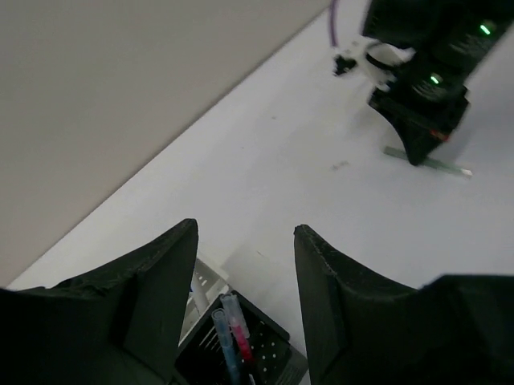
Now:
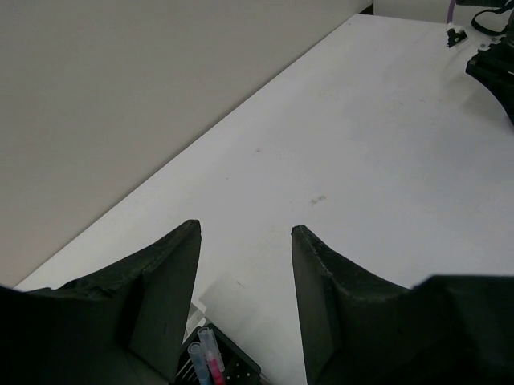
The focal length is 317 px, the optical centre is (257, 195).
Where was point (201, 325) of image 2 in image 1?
[224, 292]
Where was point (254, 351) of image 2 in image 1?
[280, 319]
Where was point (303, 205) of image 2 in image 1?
[327, 169]
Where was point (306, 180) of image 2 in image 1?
[328, 142]
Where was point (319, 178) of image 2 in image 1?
[342, 140]
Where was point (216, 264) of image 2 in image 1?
[236, 232]
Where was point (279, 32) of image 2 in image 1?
out of view
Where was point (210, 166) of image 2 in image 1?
[226, 133]
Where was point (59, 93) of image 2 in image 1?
[66, 58]
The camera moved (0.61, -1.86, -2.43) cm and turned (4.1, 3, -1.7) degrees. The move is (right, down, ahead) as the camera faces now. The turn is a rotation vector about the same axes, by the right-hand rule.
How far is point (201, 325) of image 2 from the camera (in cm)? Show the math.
In image 1: (224, 292)
Lens distortion: small
With the camera's turn undone = (224, 292) rotated by (-4.1, -3, 1.7) degrees = (203, 317)
Parallax in y = 317 - 325 = -8 px, too small to triangulate
Estimated depth ≈ 30.5 cm
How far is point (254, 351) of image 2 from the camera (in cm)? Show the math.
In image 1: (280, 319)
Lens distortion: small
With the camera's turn undone = (280, 319) rotated by (-4.1, -3, 1.7) degrees = (260, 346)
Parallax in x = 260 - 254 = 6 px, too small to triangulate
Estimated depth ≈ 37.8 cm
